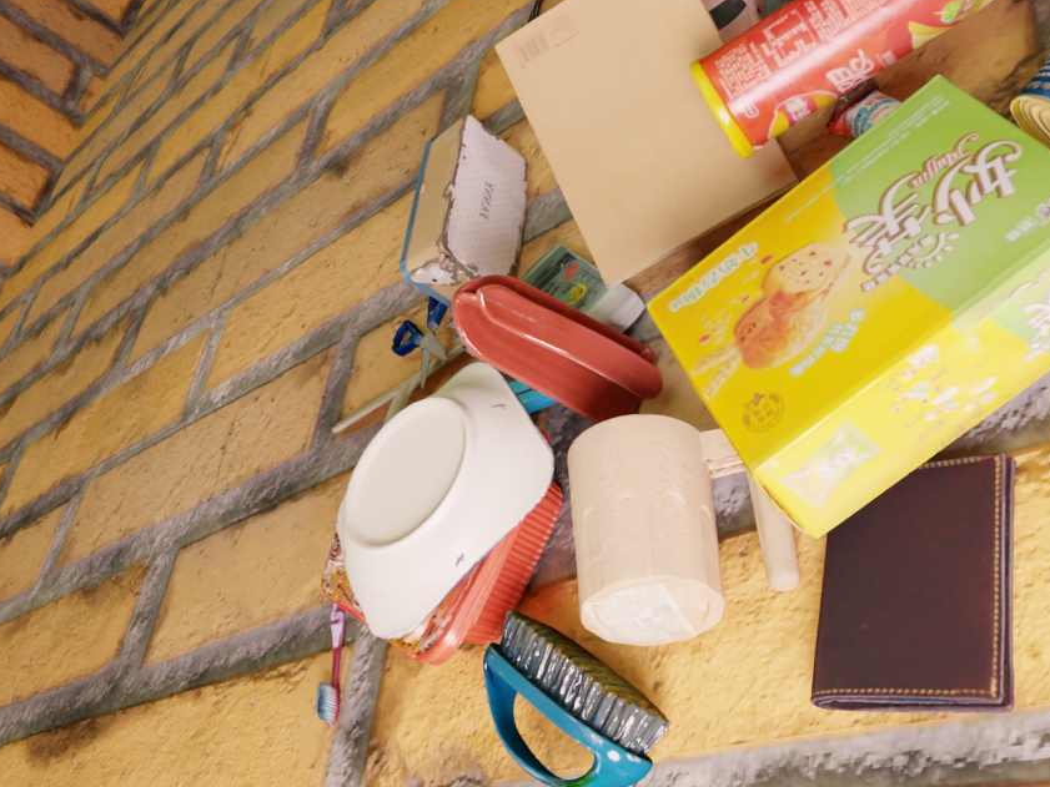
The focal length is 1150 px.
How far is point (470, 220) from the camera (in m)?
0.967
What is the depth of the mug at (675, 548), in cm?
64.0
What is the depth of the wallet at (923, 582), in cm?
54.4
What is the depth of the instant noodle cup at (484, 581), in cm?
78.2
